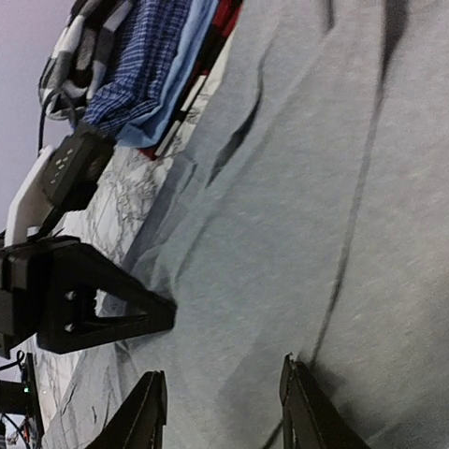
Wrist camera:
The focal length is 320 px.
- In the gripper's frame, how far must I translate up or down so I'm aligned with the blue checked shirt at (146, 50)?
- up: 11.0 centimeters
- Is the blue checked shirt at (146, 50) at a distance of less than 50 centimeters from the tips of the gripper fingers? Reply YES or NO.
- YES
